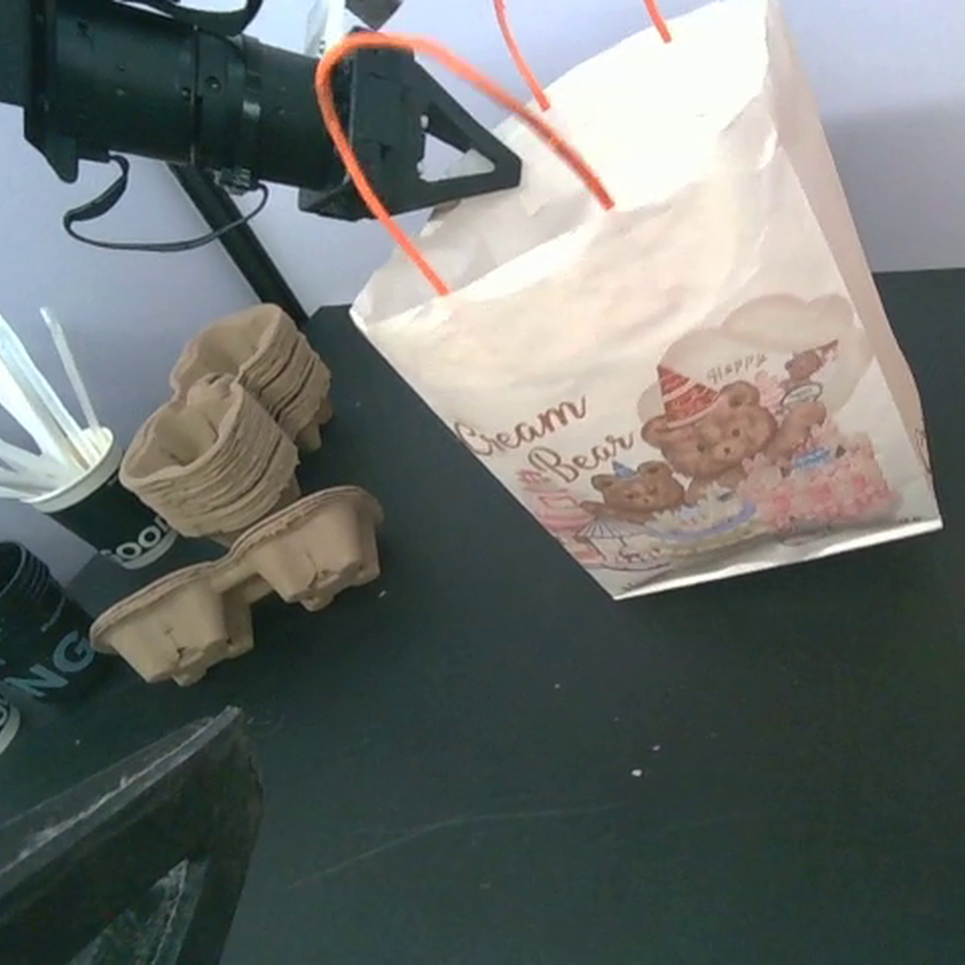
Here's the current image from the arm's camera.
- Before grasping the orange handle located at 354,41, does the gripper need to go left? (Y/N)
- Y
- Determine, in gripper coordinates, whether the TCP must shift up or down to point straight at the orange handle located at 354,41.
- up
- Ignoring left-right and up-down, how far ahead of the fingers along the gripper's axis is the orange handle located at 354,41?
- 289 millimetres
